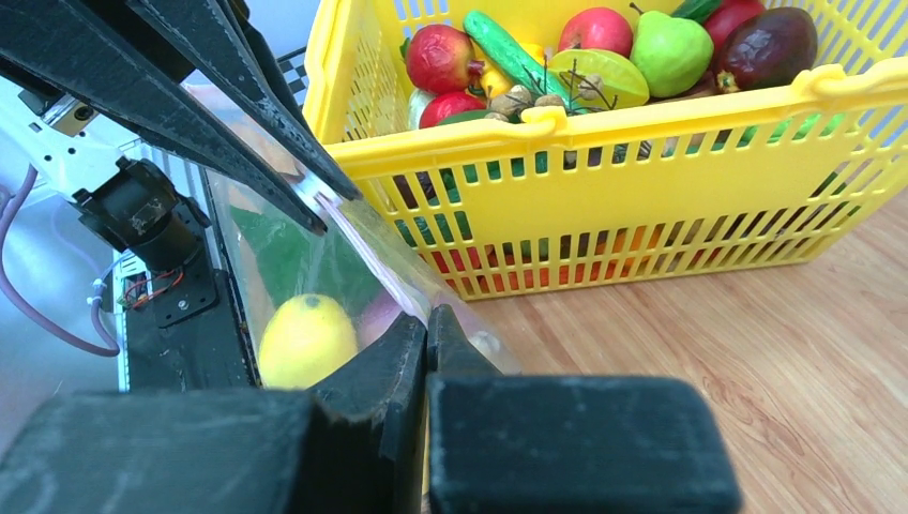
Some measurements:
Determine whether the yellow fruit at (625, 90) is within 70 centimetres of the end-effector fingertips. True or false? True
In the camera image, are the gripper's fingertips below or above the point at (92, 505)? Above
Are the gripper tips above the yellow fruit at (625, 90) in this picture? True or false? False
